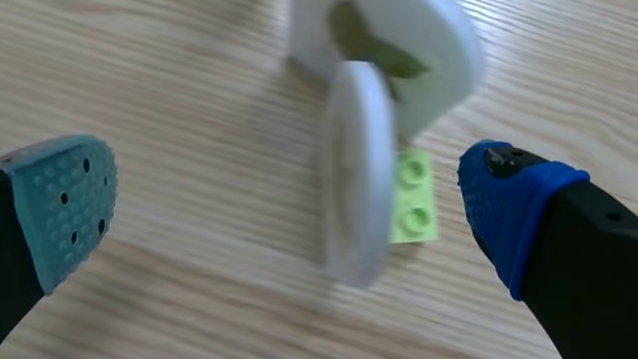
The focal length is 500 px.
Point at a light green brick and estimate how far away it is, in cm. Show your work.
Position in the image: (415, 200)
Endpoints: (414, 149), (414, 242)
Size in pixels = 242 − 149 = 93 px
Real size ≈ 3.3 cm
Depth = focal length × real size ÷ size in pixels = 500 × 3.3 ÷ 93 = 17.7 cm
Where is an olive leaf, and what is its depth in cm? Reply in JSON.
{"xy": [355, 37], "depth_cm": 14.6}
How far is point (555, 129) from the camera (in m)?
0.204
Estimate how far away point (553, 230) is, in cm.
9.3
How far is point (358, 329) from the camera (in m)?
0.185
